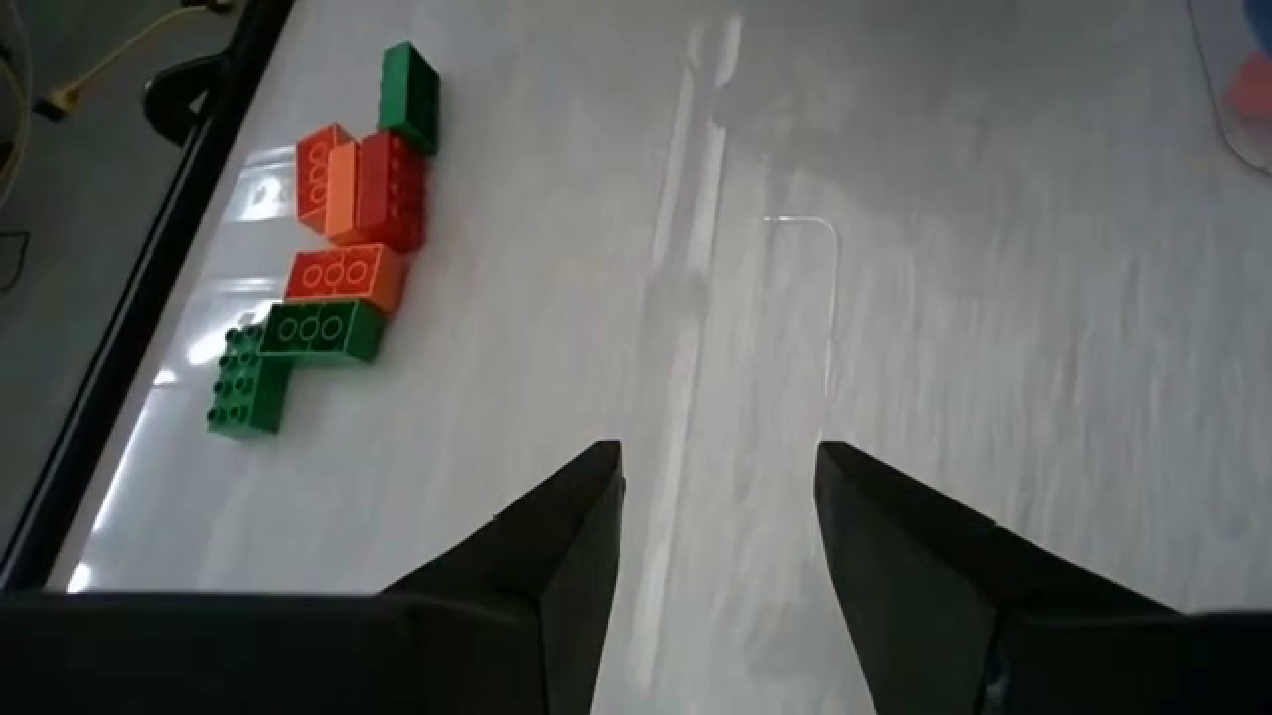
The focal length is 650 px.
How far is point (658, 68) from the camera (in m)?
0.360
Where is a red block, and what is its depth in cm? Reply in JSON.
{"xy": [390, 169], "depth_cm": 35.9}
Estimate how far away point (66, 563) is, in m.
0.383
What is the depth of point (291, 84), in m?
0.472
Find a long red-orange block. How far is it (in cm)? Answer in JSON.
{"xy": [328, 138], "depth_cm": 39.4}
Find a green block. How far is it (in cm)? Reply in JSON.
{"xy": [324, 330], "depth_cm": 34.6}
